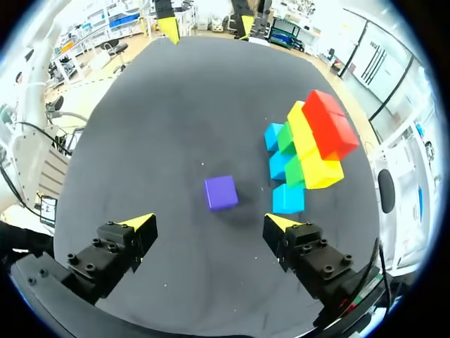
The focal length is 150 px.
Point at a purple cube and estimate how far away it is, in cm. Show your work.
Pixel: (221, 192)
Opposite edges: (218, 177), (224, 208)
Size in pixels = sqrt((224 - 218)^2 + (208 - 177)^2) = 32 px
Physical size: about 3.2 cm
Depth = focal length * physical size / size in pixels = 150 * 3.2 / 32 = 15.0 cm
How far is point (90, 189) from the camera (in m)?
0.16
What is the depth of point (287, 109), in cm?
25.6
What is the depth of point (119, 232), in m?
0.06
